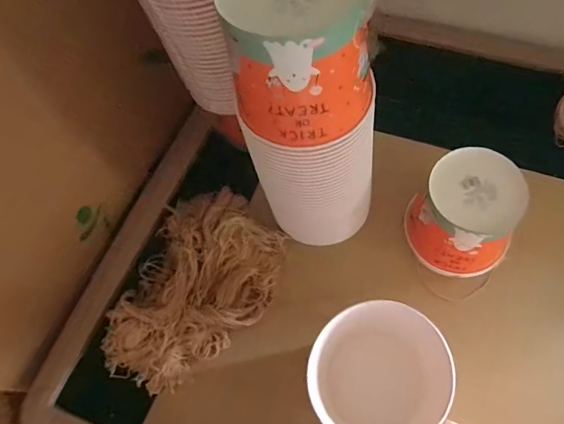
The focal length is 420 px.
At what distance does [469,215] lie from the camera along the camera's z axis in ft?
1.737

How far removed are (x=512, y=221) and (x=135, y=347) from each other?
0.562 m

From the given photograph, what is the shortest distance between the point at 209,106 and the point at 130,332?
0.360m

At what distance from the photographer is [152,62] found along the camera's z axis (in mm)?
749

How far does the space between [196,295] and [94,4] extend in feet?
1.451

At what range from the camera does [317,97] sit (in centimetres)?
38.9

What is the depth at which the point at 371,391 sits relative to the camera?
591 mm

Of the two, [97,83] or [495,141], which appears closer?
[97,83]

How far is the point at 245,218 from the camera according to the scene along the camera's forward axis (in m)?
0.699

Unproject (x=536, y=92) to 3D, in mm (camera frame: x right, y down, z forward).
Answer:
(520, -245, 805)

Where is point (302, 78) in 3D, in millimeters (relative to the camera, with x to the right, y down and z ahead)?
(19, -118, 370)

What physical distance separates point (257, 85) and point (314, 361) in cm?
31.6

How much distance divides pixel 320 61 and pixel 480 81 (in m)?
0.652

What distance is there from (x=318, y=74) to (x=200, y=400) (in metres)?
0.497

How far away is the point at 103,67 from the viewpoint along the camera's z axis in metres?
0.686

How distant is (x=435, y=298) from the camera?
25.09 inches

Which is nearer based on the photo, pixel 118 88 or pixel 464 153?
pixel 464 153

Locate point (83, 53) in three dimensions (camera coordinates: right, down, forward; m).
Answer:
(-0.285, -0.232, 0.648)

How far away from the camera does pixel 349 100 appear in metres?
0.411

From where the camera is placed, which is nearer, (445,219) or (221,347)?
(445,219)

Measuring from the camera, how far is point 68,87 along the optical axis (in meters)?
0.648

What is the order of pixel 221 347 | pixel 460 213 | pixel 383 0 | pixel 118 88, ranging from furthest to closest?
pixel 383 0, pixel 118 88, pixel 221 347, pixel 460 213

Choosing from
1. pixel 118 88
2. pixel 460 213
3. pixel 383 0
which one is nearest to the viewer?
pixel 460 213
